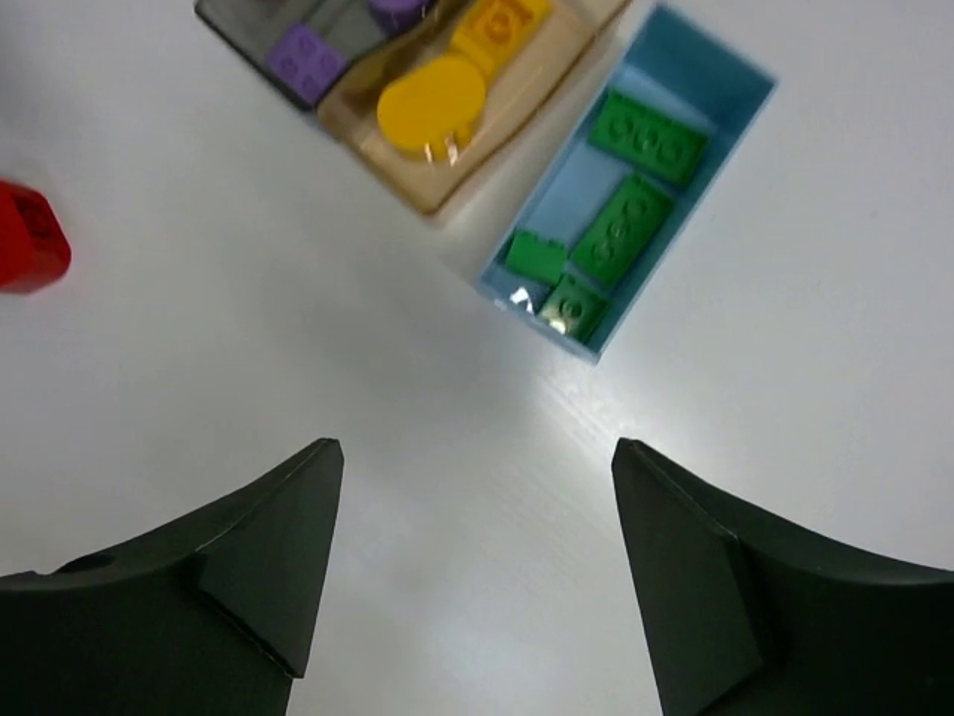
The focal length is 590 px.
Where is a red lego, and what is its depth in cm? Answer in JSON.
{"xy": [35, 249], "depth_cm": 33.5}
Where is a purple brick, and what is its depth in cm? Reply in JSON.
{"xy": [303, 60], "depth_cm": 32.3}
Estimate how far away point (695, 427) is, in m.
0.368
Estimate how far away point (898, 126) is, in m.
0.355
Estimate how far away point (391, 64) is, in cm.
32.2
